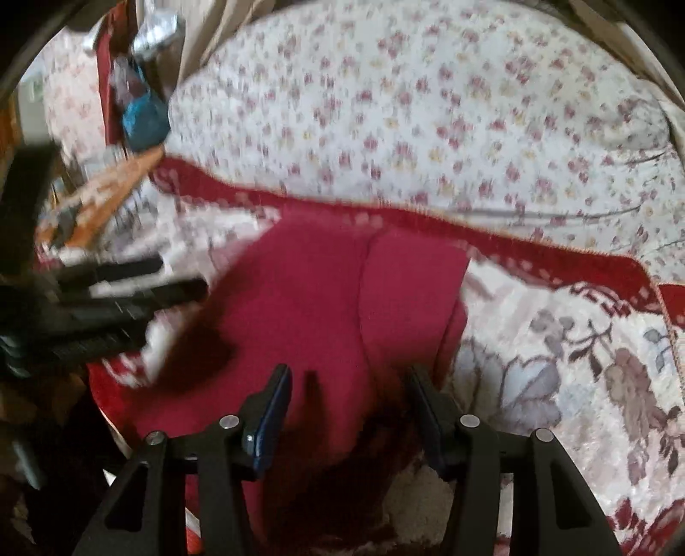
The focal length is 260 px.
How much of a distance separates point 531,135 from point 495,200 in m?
0.167

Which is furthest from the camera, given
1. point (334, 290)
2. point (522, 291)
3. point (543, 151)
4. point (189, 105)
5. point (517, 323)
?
point (189, 105)

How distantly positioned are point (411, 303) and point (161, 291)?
5.84 inches

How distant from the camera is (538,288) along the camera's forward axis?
27.7cm

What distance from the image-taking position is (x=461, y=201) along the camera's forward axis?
0.385m

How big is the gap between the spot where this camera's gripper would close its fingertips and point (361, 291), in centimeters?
5.9

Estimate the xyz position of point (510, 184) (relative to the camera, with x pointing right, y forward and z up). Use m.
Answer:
(0.275, 0.342, 0.197)

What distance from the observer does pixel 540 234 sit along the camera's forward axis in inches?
13.69

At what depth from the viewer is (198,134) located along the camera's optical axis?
0.556m

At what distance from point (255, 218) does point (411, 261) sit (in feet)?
0.998

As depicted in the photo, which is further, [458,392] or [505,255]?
[505,255]

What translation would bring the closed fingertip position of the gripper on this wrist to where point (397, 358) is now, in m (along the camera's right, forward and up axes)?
(0.028, 0.011, 0.006)

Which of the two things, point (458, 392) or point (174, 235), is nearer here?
point (458, 392)

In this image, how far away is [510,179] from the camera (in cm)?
33.9

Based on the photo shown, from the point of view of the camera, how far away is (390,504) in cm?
13.3

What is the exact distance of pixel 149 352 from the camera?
21.3cm

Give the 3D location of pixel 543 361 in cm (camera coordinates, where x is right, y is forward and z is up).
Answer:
(18.5, 19.0, -5.5)

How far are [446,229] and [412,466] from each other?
0.346m

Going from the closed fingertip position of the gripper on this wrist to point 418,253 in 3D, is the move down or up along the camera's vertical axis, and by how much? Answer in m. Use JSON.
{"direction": "up", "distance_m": 0.072}

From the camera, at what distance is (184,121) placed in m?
0.573

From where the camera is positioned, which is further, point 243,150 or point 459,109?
point 243,150

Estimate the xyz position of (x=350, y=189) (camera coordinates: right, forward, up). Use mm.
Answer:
(12, 458, 210)

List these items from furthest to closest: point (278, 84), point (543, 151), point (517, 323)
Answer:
point (278, 84), point (543, 151), point (517, 323)

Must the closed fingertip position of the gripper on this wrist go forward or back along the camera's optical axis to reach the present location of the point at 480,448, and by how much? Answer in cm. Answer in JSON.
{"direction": "back", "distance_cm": 7.0}

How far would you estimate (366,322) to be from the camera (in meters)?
0.153

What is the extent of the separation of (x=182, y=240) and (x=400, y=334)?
14.86 inches

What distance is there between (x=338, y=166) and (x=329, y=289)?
0.369 metres
